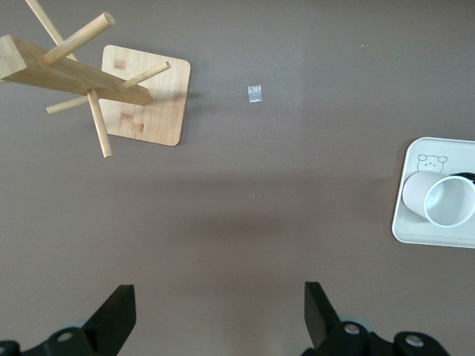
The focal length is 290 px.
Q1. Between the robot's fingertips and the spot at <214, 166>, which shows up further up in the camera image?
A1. the spot at <214, 166>

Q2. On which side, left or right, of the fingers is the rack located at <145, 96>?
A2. left

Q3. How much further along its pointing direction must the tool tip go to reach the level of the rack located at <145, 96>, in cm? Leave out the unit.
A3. 35.2

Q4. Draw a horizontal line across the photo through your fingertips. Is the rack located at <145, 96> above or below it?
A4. above

